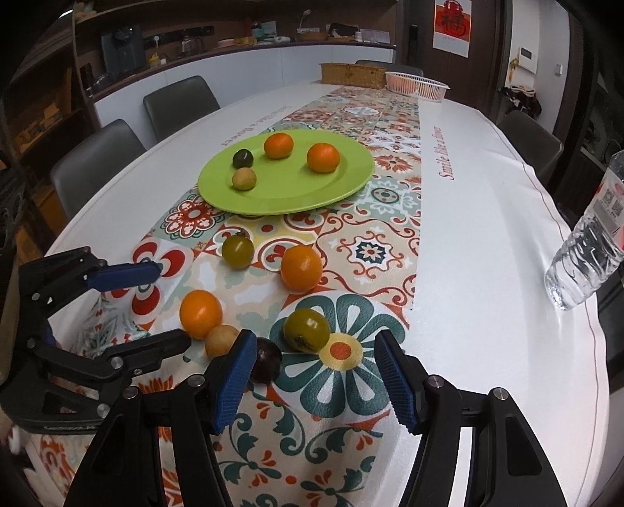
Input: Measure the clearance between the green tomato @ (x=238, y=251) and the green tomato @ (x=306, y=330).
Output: 6.5 cm
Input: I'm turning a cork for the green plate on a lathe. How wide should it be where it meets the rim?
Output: 19.5 cm
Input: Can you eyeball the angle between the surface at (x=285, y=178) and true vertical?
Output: 90 degrees
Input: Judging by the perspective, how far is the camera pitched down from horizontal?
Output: 49 degrees
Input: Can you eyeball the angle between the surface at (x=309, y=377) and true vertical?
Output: 90 degrees
